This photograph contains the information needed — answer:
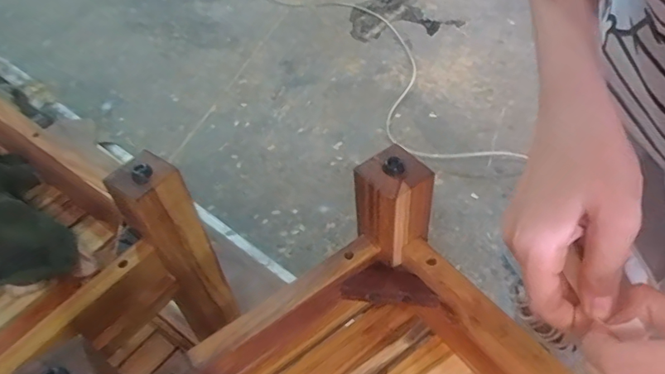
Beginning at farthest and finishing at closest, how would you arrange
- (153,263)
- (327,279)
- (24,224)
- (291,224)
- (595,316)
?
(291,224) > (24,224) > (153,263) > (327,279) > (595,316)

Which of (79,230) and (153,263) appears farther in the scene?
(79,230)

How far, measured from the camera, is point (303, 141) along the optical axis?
1.67m

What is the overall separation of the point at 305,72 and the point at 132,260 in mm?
1760

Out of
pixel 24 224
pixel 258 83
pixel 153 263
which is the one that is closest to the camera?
pixel 153 263

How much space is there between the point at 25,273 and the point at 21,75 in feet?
4.10

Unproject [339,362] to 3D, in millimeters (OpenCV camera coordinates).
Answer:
(6, 141, 401)

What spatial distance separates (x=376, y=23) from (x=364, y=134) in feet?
2.09

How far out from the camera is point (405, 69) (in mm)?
2010

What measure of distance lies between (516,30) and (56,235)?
200.1 centimetres

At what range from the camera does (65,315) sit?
0.39 m

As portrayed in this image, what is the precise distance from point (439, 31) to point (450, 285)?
6.514 ft

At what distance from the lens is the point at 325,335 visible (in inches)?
16.36

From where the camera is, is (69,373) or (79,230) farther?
(79,230)

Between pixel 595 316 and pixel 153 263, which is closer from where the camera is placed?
pixel 595 316

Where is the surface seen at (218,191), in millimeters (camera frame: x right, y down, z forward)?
(-360, 13, 1554)

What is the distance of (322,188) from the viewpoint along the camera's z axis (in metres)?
1.52

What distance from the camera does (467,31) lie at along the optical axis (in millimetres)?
2178

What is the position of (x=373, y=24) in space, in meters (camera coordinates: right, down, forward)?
(0.171, -0.683, 2.053)

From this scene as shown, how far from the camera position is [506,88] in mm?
1801

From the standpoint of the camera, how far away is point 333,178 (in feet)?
5.05

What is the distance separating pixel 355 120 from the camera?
1703mm

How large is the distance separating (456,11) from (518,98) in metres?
0.75
